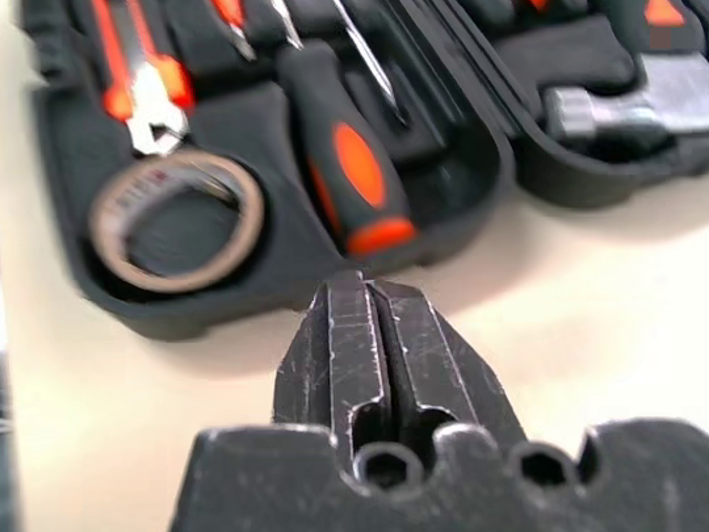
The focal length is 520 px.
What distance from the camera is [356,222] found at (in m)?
0.160

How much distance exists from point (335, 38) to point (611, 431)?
19.5cm

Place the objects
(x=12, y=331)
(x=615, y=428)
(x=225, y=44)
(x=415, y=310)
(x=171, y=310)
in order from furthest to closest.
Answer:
(x=225, y=44)
(x=12, y=331)
(x=171, y=310)
(x=415, y=310)
(x=615, y=428)

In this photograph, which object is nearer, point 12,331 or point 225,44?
point 12,331

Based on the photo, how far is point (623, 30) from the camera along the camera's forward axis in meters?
0.201

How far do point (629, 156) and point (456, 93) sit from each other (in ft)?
0.206

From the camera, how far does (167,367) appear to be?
0.530ft

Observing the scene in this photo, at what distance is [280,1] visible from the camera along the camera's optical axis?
0.705ft

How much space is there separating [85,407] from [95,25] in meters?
0.149

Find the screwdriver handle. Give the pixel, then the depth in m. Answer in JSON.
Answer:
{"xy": [353, 174], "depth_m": 0.166}

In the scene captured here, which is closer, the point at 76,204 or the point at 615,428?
the point at 615,428

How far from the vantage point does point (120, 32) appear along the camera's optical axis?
203 millimetres

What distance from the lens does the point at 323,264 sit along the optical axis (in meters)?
0.152

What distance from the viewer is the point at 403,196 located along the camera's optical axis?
16.8 centimetres

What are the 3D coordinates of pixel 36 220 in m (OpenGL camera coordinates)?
(-0.119, 0.017, -0.189)

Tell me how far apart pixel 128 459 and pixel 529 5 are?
8.86 inches

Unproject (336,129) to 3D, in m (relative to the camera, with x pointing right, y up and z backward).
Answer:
(-0.006, 0.045, -0.175)

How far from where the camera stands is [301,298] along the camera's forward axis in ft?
0.495
